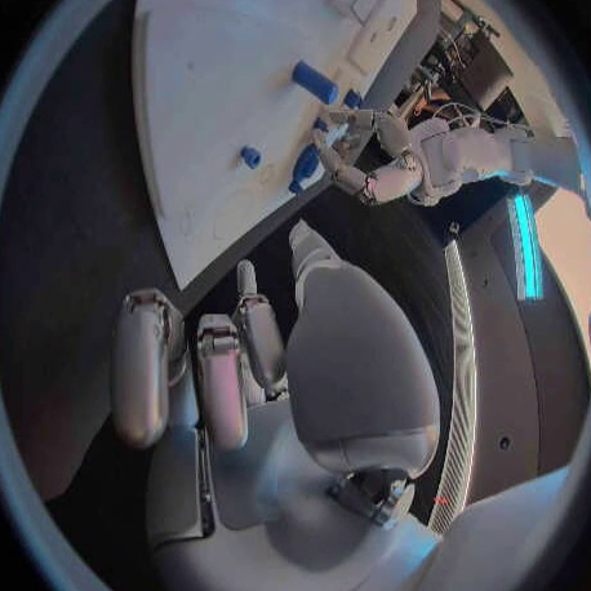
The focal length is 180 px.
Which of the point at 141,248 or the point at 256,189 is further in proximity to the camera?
the point at 256,189

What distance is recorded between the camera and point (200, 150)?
3.54 inches

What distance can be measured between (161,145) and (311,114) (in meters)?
0.187

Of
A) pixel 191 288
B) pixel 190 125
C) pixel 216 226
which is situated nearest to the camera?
pixel 190 125

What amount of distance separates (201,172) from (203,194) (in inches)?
0.81

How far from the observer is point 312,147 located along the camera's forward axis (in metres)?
0.237

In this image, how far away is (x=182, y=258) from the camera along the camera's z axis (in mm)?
156

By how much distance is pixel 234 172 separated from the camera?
140mm

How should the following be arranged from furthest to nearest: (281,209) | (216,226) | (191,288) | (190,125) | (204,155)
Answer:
(281,209)
(191,288)
(216,226)
(204,155)
(190,125)

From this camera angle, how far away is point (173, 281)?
17.7cm

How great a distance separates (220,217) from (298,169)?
149mm

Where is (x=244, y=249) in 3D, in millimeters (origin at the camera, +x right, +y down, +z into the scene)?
(-97, -70, 318)

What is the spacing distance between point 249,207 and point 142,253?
0.467 ft

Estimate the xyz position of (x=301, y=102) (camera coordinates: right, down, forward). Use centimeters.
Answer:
(0.7, -16.4, 14.1)

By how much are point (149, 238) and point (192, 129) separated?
0.268ft

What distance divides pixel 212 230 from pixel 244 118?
0.103 metres

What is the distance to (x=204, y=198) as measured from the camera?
0.128m

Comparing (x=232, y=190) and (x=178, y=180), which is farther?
(x=232, y=190)

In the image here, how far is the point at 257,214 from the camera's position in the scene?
25.5 cm

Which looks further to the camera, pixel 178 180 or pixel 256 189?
pixel 256 189

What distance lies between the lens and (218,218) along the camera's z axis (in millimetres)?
171

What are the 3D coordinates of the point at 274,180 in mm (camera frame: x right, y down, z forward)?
(-30, -130, 223)

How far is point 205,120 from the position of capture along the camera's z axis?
0.253ft
